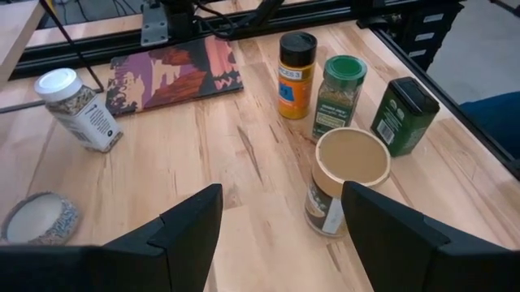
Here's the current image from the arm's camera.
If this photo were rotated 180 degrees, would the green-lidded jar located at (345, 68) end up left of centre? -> yes
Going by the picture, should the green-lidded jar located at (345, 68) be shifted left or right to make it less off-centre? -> left
